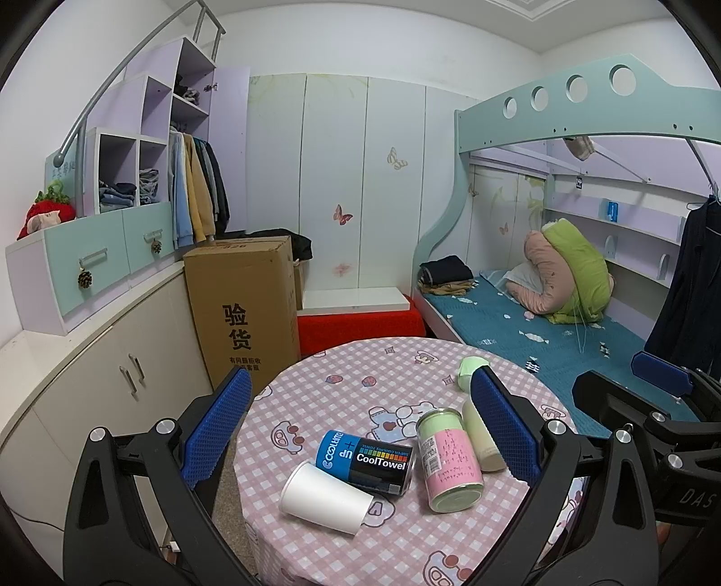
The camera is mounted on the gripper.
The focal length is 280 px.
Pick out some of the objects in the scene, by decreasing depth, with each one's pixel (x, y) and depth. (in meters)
folded dark clothing: [450, 268], 1.698 m
folded dark clothing: [301, 244], 1.549 m
pink pillow: [558, 281], 1.279 m
green pillow: [589, 268], 1.201 m
large cardboard box: [241, 292], 1.063 m
white paper cup: [488, 455], 0.274 m
blue can: [363, 463], 0.270 m
pink green can: [453, 474], 0.241 m
white paper cup: [310, 493], 0.226 m

